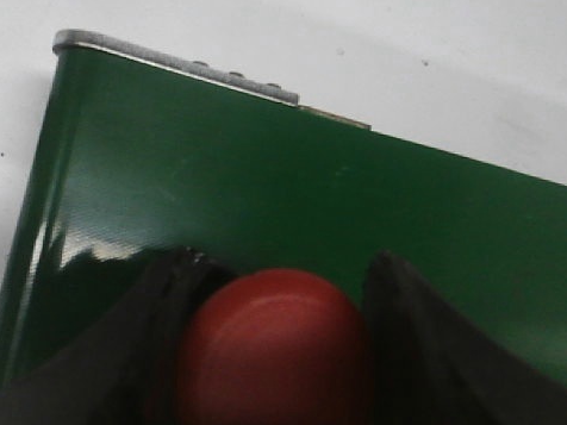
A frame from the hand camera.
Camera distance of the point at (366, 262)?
About 21.4 centimeters.
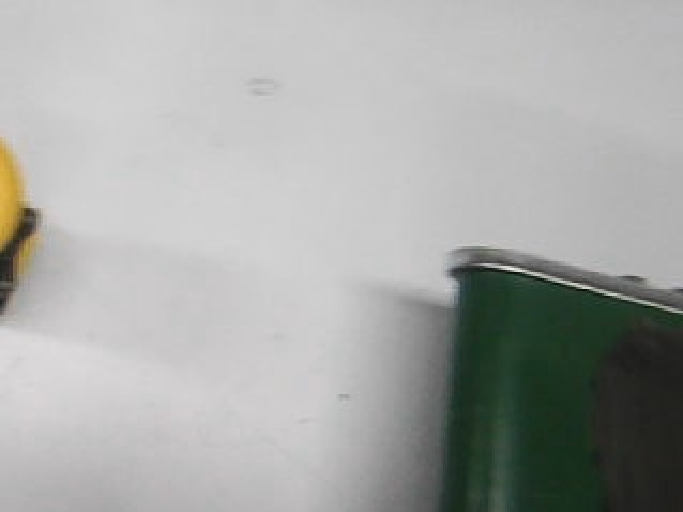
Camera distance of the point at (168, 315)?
About 30.4 centimeters.
